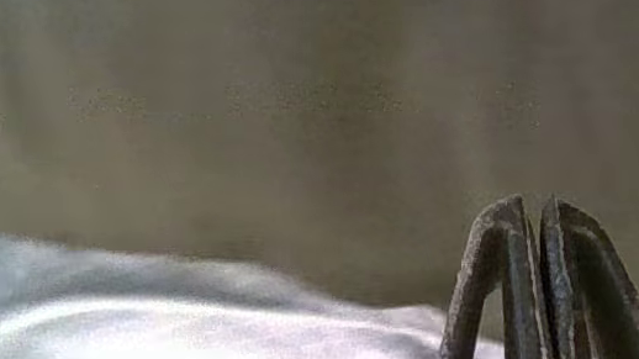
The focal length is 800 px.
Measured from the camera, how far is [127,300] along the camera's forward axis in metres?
0.382

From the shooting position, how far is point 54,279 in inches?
16.38

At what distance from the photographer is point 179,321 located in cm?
36.4

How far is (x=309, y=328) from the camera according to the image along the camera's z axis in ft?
1.058

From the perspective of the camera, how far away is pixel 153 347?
381 mm

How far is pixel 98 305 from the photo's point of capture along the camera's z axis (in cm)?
39.6

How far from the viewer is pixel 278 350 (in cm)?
33.5
